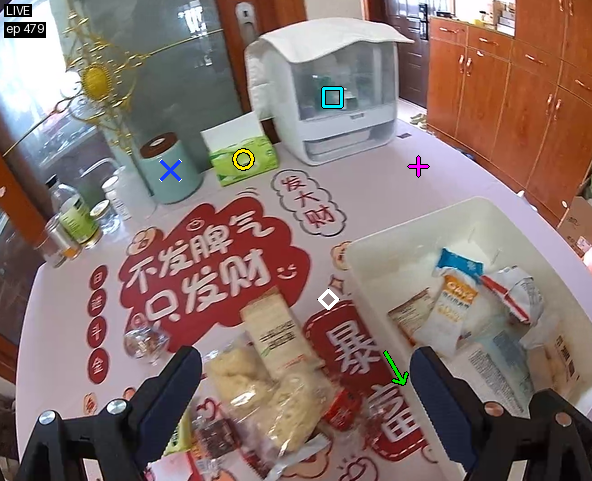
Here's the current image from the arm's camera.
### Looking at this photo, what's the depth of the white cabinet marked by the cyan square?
approximately 19.2 inches

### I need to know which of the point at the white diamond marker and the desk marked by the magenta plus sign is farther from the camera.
the desk marked by the magenta plus sign

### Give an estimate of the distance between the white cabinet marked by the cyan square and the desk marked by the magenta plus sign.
approximately 9.0 inches

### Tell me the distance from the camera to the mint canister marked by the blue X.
approximately 20.6 inches

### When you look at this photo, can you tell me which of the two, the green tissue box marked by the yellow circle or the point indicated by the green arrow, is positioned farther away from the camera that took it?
the green tissue box marked by the yellow circle

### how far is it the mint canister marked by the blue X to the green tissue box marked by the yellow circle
approximately 6.0 inches

